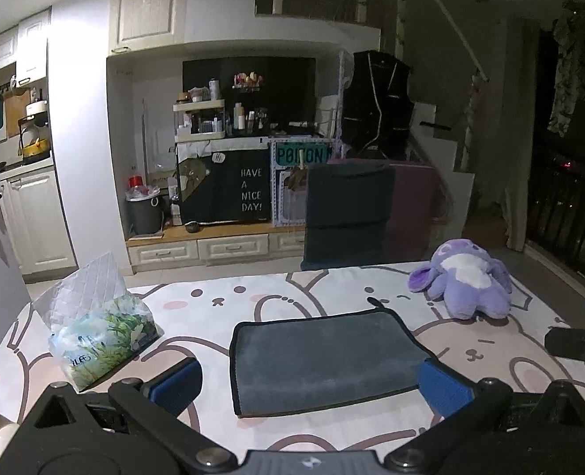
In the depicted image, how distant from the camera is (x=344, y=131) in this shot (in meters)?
2.016

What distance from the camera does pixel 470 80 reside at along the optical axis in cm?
203.7

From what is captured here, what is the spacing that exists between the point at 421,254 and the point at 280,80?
1.684 metres

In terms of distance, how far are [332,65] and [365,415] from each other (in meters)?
2.134

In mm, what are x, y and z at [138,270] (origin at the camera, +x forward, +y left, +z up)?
(2178, 1103, -209)

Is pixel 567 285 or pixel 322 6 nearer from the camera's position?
pixel 322 6

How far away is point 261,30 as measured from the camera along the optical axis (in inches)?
66.02

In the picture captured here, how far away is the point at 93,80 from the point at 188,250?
1.335 meters

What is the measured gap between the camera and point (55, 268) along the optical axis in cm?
204.4

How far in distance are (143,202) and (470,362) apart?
82.55 inches

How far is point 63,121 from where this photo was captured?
1.643m

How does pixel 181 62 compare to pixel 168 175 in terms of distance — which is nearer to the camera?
pixel 181 62

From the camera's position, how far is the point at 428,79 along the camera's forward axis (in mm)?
1998

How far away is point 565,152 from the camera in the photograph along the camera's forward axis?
6.811 feet

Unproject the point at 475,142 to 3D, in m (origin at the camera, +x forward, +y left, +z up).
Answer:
(2.360, -1.485, 0.836)

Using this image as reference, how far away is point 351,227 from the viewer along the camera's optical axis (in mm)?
1395

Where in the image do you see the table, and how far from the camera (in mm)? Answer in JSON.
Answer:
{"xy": [532, 359], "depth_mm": 447}

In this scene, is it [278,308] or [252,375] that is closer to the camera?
[252,375]
